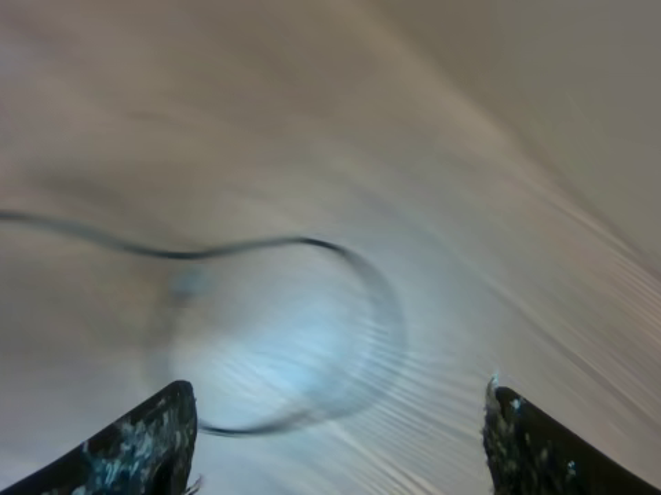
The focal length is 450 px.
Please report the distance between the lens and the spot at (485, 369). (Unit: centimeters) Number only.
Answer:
47.6
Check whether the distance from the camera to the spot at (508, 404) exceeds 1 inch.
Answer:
yes
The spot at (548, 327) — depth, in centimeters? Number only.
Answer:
50.4
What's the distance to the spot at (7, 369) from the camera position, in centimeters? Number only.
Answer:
36.2
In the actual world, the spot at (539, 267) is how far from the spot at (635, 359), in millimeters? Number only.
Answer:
178
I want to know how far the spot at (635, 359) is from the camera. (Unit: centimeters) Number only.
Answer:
53.4
